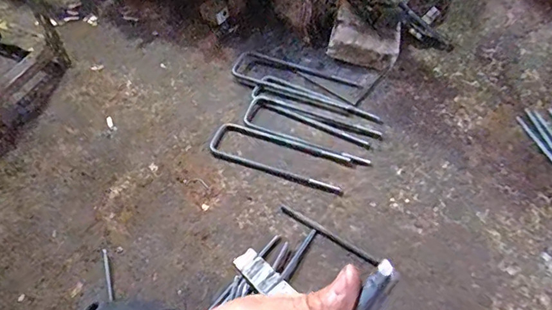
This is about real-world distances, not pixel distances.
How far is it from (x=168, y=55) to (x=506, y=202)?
3.419ft

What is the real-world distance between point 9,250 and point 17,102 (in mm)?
468

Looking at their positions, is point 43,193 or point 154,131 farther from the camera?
point 154,131

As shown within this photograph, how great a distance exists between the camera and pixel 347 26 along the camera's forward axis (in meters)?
1.298

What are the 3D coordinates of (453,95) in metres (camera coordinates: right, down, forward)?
(0.518, -0.173, 1.285)

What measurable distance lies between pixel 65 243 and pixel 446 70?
3.749 ft

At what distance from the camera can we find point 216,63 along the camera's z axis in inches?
53.08

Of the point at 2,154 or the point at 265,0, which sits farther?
the point at 265,0

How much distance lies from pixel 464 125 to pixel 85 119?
3.461 ft

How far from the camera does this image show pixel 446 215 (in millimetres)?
1059

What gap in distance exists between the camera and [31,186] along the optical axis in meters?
1.111

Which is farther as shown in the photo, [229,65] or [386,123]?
[229,65]

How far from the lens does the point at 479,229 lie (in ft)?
3.402

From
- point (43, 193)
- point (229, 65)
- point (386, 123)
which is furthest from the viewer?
point (229, 65)

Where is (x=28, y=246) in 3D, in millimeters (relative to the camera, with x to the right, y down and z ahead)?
(-565, 208, 1009)

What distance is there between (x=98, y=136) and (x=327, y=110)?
634 millimetres

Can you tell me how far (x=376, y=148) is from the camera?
116.6 centimetres

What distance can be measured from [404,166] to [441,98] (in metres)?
0.287

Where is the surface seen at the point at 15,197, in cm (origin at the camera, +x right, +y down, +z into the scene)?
(-64.7, 10.6, 109.5)

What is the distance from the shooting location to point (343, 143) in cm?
117.6

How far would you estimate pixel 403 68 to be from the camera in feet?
4.405

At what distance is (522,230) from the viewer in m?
1.037

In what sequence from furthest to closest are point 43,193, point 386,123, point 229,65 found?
point 229,65
point 386,123
point 43,193
